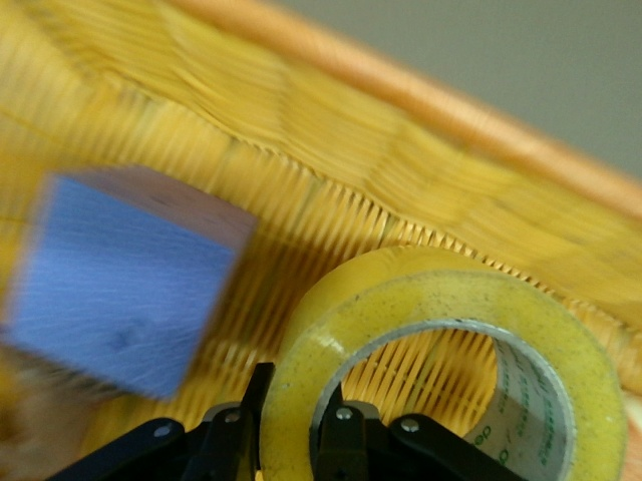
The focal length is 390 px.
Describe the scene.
A gripper with black fingers is at a roll of clear, yellowish tape, with one finger inside the ring. A blue block sits to the left, and both are in a yellow woven basket with an orange-brown rim. A plain grey surface shows beyond the basket.
Work out how far the surface at (x=415, y=109) is from the purple block at (x=121, y=270). Answer in centimetres.
10.6
Looking at this photo, is the surface at (x=95, y=457) farther from the camera than the surface at (x=235, y=134)? True or false?
False.
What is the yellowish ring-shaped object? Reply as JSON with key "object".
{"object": "roll of tape"}
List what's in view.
Tape roll, blue block, woven basket, black gripper fingers
